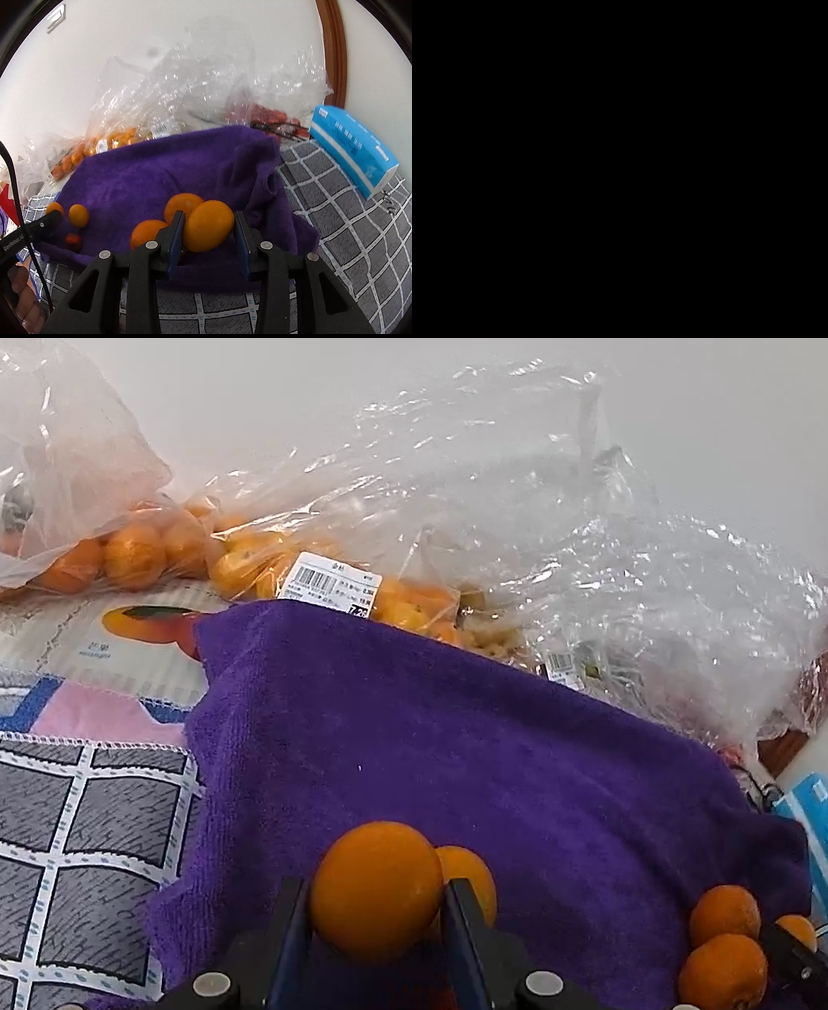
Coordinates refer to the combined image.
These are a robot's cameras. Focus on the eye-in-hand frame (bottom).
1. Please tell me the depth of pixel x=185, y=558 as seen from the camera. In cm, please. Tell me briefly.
The camera sees pixel x=185, y=558 at a depth of 28.1 cm.
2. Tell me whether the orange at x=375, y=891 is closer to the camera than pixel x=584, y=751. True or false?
true
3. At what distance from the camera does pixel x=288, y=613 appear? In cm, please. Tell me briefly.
Along the camera's viewing axis, pixel x=288, y=613 is 21.7 cm out.
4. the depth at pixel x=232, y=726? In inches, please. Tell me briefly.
The estimated depth of pixel x=232, y=726 from the camera is 5.8 in.
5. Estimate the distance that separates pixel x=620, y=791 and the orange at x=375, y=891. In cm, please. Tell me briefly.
The Euclidean distance from pixel x=620, y=791 to the orange at x=375, y=891 measures 21.8 cm.
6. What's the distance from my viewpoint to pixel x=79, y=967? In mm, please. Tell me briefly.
Pixel x=79, y=967 sits 89 mm from the camera.
